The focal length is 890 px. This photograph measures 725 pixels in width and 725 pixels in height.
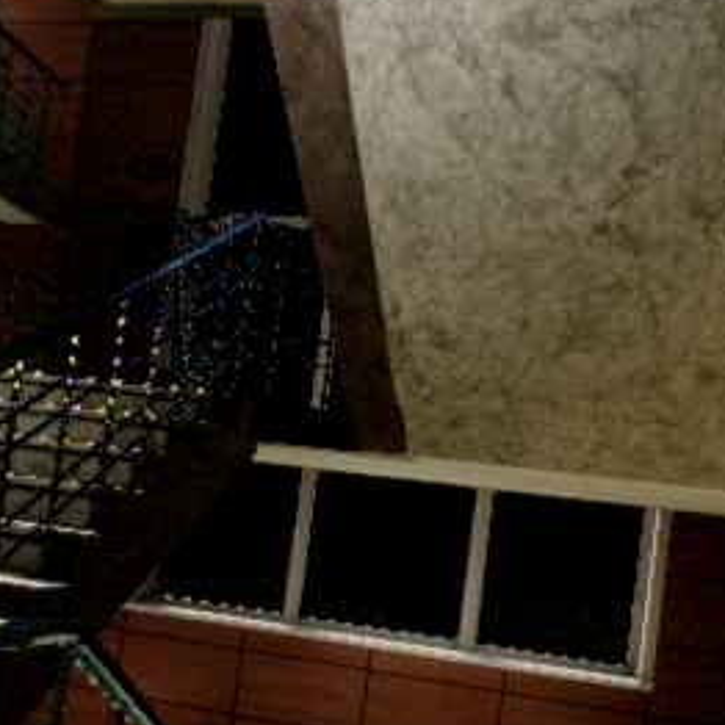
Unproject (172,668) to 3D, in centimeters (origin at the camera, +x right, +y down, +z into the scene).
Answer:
(-147, 241, 667)

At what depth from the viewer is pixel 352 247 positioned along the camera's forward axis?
3.37 meters

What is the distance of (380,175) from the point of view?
122 inches

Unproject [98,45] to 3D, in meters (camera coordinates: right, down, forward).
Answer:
(-2.17, -2.54, 7.90)

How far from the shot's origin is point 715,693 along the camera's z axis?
5747 mm

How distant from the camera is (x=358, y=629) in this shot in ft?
21.5

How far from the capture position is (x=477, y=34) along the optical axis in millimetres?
2686

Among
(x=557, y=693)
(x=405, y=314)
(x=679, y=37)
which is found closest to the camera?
(x=679, y=37)

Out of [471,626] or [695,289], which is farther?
[471,626]

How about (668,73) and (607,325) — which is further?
(607,325)

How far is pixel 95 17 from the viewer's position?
26.0 ft

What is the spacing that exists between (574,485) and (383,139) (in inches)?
100

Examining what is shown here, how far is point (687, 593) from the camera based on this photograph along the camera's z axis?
593 cm

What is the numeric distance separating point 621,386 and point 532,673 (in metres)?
3.30

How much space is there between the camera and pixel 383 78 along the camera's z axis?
286cm

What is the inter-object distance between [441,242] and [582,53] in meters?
0.82

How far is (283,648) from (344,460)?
6.75 feet

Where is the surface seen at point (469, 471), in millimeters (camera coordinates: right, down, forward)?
(593, 629, 4814)

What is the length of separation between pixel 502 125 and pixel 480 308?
0.77 meters

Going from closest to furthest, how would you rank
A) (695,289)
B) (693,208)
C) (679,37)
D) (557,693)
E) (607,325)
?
(679,37), (693,208), (695,289), (607,325), (557,693)

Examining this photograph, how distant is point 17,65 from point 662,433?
663cm

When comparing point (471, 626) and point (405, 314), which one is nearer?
point (405, 314)

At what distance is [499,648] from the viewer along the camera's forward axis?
6.29 meters
